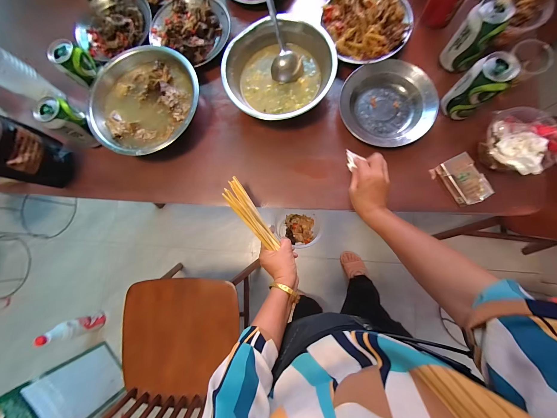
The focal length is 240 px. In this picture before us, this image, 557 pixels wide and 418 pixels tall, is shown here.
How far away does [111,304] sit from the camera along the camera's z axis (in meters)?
1.305

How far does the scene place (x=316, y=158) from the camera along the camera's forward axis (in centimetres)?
51.7

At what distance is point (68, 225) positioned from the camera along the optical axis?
1333mm

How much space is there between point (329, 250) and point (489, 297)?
1.134 meters

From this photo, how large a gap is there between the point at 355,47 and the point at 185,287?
86.0 cm

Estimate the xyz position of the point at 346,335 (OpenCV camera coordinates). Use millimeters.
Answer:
(83, 153, 289)

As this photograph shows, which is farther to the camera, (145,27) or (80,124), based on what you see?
(145,27)

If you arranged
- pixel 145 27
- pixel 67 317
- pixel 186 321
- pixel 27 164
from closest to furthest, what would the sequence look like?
pixel 27 164 < pixel 145 27 < pixel 186 321 < pixel 67 317

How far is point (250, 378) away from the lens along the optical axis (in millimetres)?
315

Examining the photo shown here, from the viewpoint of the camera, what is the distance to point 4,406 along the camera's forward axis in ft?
2.561

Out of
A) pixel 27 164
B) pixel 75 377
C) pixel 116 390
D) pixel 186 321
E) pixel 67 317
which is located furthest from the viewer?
pixel 67 317

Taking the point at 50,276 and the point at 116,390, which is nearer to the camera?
the point at 116,390

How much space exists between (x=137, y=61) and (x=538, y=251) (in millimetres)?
1700

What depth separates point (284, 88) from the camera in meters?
0.519

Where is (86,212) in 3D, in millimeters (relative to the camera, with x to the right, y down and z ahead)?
(-1089, 21, 1346)

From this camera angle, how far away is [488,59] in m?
0.395

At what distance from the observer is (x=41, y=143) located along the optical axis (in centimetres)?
48.8

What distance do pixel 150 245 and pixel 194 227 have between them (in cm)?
34.9

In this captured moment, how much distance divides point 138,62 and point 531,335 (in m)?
0.754

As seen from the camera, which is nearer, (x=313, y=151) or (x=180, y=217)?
(x=313, y=151)

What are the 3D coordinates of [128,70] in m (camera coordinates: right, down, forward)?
(-0.330, -0.305, 0.523)

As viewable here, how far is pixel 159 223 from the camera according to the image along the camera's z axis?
129.3 centimetres

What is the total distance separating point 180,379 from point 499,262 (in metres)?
1.606
